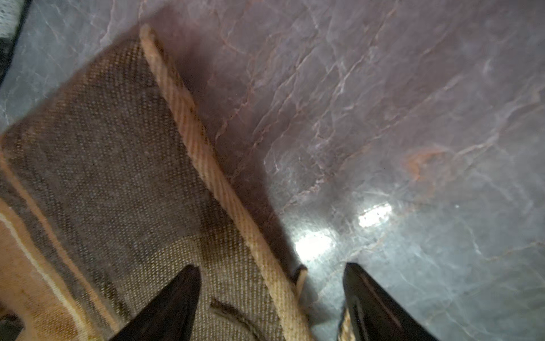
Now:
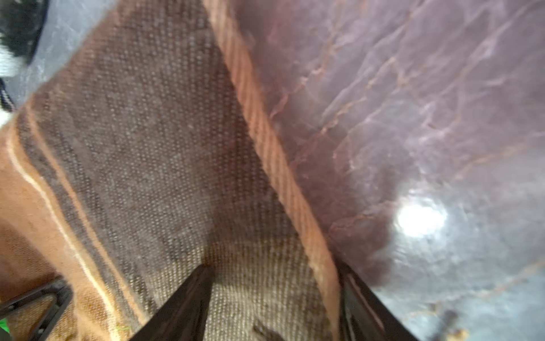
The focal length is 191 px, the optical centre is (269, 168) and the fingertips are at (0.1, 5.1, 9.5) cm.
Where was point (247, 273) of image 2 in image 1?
[203, 260]
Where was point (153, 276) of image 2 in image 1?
[124, 280]
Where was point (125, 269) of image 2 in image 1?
[96, 279]
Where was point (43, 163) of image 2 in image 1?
[13, 195]
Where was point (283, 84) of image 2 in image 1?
[222, 114]
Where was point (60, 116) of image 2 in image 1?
[33, 152]
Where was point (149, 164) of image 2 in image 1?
[114, 184]
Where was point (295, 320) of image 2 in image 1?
[241, 287]
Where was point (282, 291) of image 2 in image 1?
[229, 269]
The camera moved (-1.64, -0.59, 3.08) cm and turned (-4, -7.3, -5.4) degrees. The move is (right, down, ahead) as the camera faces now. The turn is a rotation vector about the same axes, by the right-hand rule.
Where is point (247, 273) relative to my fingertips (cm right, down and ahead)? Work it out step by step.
Same point in image 1: (203, 260)
Lens distortion: small
Corrected for the turn = (203, 260) rotated by (4, 7.3, 5.4) degrees = (224, 236)
Shift in y = 236 - 273 = -37 px
Pixels from centre = 236 - 168 = 68 px
Depth = (focal length × move down - pixels from centre × move ahead) / shift = (191 × (-0.59) - 68 × 3.08) / (-37) = (-112.69 - 209.44) / (-37) = -322.13 / (-37) = 8.7 cm
Right of the camera ≈ -1.0 cm
Down from the camera ≈ 4.4 cm
Offset = (right, down, depth) - fingertips = (-1.0, 4.4, 8.7) - (0.1, 5.1, 9.5) = (-1.1, -0.7, -0.8) cm
Between the fingers? yes
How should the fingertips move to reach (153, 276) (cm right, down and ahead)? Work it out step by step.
Same point in image 1: (124, 280)
Lens distortion: small
Corrected for the turn = (124, 280) rotated by (4, 7.3, 5.4) degrees = (155, 243)
Shift in y = 243 - 276 = -33 px
Pixels from centre = 243 - 168 = 75 px
Depth = (focal length × move down - pixels from centre × move ahead) / shift = (191 × (-0.59) - 75 × 3.08) / (-33) = (-112.69 - 231) / (-33) = -343.69 / (-33) = 10.4 cm
Right of the camera ≈ -6.3 cm
Down from the camera ≈ 5.5 cm
Offset = (right, down, depth) - fingertips = (-6.3, 5.5, 10.4) - (0.1, 5.1, 9.5) = (-6.4, 0.4, 0.9) cm
Between the fingers? no
